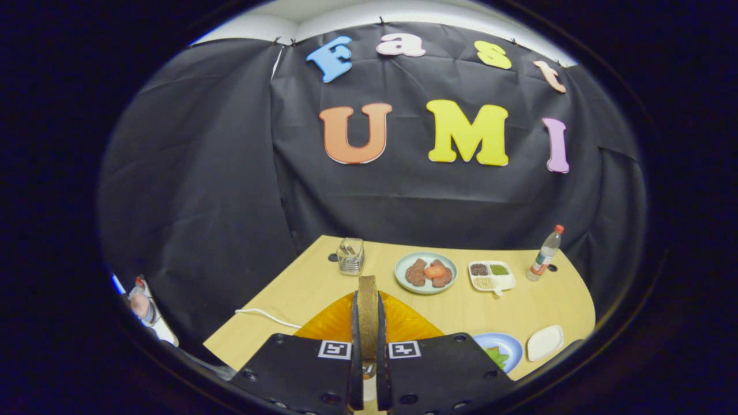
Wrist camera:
Of the white divided tray at (492, 275) and point (497, 117), the more distant from the viewpoint is point (497, 117).
In the comparison between point (522, 199) and the light wooden tabletop at (305, 288), the closer to the camera is the light wooden tabletop at (305, 288).
The camera depth at the pale green plate at (425, 272) is 53.7 cm.
Checking point (473, 290) against point (452, 202), the one with less depth is point (473, 290).
